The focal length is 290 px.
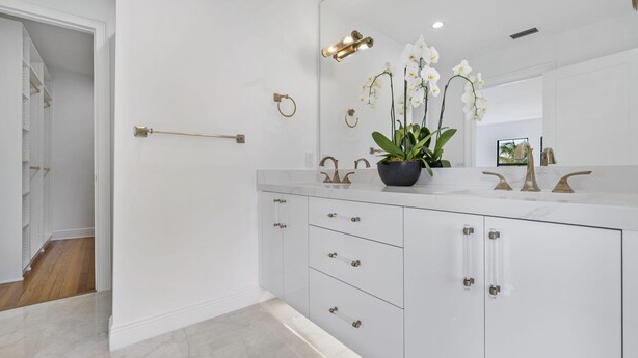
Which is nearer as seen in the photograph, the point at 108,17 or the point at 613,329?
the point at 613,329

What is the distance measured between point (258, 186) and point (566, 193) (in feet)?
5.35

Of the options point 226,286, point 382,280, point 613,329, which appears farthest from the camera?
point 226,286

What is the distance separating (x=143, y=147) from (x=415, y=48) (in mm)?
1568

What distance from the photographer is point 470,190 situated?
49.7 inches

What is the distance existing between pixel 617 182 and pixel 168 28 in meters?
2.24

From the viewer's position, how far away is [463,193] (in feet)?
3.50

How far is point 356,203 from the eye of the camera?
1.23m

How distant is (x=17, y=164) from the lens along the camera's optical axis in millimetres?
2426

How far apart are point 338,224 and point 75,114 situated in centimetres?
452

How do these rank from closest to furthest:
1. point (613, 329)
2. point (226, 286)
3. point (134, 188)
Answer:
point (613, 329)
point (134, 188)
point (226, 286)

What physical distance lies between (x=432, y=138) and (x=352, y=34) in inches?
39.9

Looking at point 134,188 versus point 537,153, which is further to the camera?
point 134,188

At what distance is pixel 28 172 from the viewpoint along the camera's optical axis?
278cm

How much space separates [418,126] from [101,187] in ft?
7.60

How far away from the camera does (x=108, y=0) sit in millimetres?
2111

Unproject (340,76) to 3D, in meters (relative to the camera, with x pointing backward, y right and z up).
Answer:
(-2.14, 0.16, 0.77)

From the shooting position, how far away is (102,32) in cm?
213

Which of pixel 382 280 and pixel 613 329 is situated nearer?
pixel 613 329

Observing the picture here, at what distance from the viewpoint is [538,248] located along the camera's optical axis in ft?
2.41

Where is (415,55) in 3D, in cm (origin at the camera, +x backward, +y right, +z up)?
(-148, 50, 64)

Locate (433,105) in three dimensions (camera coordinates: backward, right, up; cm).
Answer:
(-149, 60, 39)

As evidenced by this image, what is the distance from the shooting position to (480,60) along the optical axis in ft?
4.40
